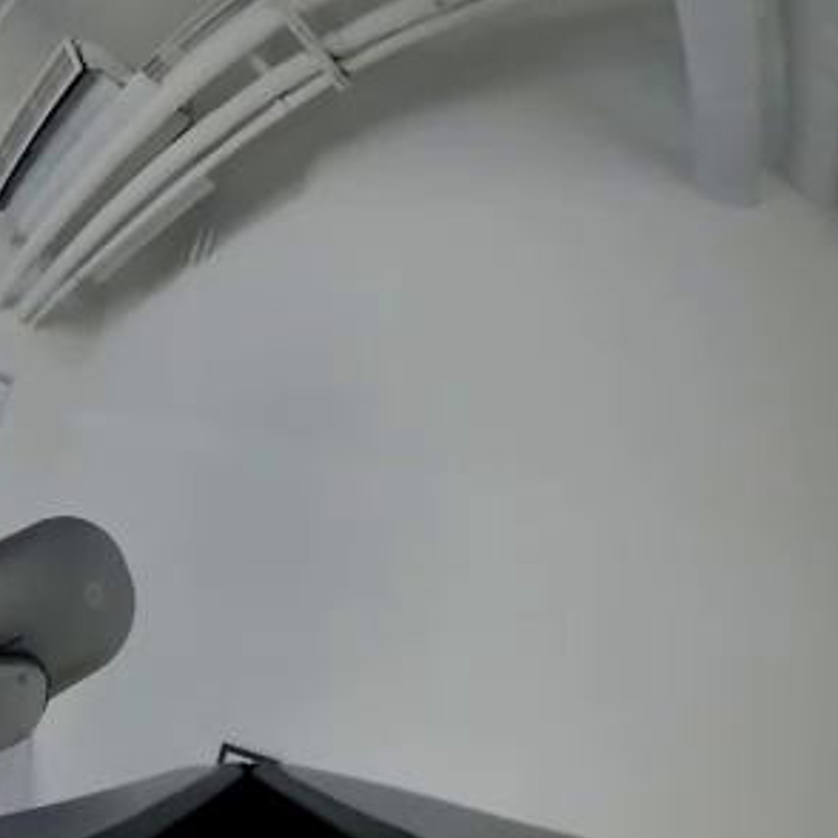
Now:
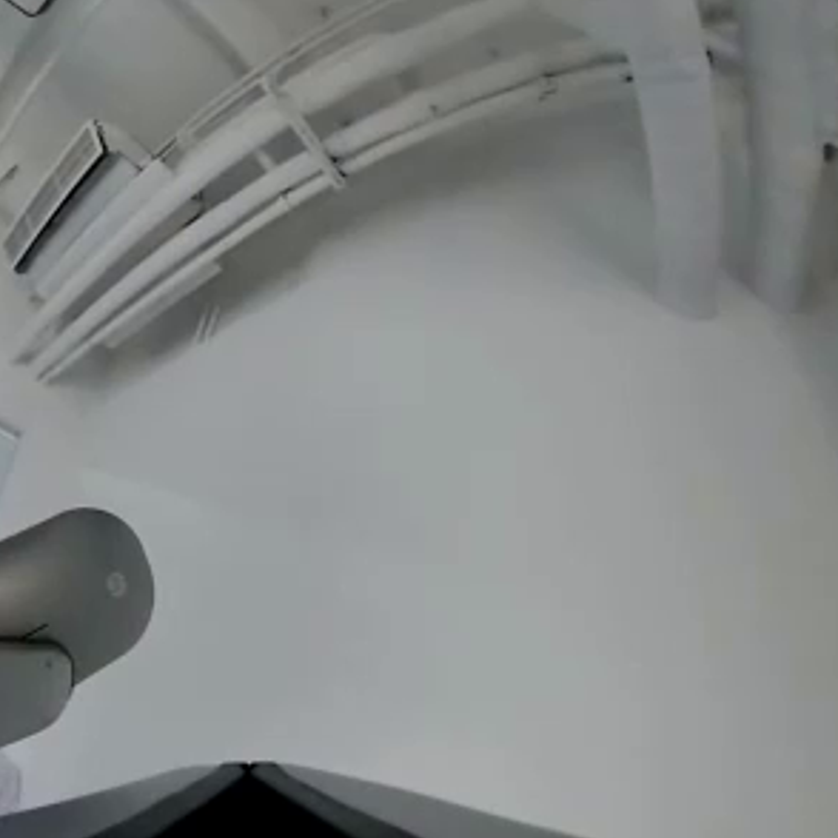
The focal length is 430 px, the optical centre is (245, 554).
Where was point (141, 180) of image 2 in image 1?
[123, 97]
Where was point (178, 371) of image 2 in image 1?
[173, 299]
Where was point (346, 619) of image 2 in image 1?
[383, 534]
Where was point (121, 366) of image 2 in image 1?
[112, 299]
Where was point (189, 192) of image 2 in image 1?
[176, 104]
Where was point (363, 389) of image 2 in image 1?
[383, 289]
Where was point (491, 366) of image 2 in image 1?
[525, 256]
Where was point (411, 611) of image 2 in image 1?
[459, 519]
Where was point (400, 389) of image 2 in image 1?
[425, 285]
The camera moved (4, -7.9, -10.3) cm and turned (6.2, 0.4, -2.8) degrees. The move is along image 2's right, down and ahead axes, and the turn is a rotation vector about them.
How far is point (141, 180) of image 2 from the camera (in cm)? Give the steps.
Same point in image 1: (123, 97)
Lens distortion: too large to triangulate
Depth ≈ 131.1 cm
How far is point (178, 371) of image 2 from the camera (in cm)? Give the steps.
Same point in image 1: (173, 299)
Lens distortion: too large to triangulate
Depth ≈ 187.6 cm
